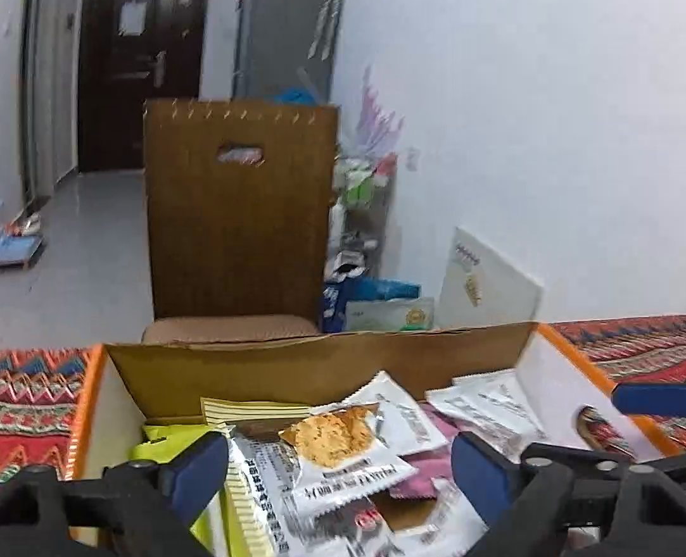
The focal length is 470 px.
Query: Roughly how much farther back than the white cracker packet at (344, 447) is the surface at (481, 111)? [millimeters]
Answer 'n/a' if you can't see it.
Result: 997mm
